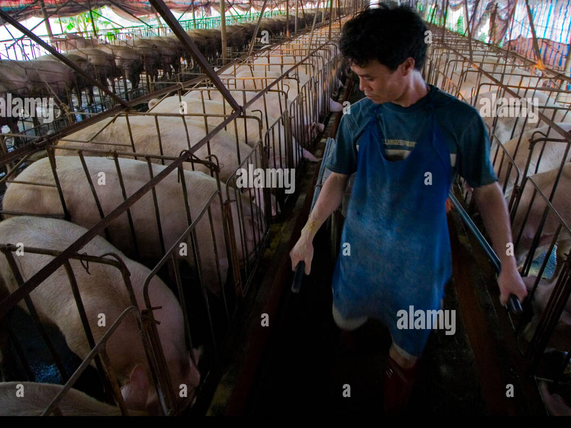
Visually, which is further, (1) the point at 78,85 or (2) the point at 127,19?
(2) the point at 127,19

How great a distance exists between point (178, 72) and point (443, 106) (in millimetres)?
15709

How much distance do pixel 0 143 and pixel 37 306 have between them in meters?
2.26

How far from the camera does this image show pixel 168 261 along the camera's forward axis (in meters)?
3.48

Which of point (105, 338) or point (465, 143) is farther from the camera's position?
point (465, 143)

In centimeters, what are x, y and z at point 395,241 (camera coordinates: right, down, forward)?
(55, 14, 189)

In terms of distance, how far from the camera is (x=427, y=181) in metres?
1.74

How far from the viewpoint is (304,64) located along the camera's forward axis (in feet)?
28.4

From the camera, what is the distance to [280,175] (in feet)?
15.0

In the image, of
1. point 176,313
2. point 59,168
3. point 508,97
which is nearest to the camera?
point 176,313

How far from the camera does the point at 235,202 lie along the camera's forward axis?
350 centimetres

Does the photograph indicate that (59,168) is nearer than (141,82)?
Yes

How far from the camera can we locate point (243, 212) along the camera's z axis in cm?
354

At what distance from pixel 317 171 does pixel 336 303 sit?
325cm

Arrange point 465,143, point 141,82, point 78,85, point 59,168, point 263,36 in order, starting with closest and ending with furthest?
1. point 465,143
2. point 59,168
3. point 78,85
4. point 141,82
5. point 263,36

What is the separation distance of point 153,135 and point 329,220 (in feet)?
8.43

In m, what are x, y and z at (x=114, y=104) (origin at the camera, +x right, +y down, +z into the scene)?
(-4.44, -2.84, 9.23)

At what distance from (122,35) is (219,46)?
7055mm

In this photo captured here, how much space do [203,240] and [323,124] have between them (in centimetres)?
518

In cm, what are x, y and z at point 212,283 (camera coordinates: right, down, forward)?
(-68, 64, 341)

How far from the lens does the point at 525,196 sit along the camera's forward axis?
3872 millimetres

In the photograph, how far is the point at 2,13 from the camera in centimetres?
219

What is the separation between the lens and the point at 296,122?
5518 mm
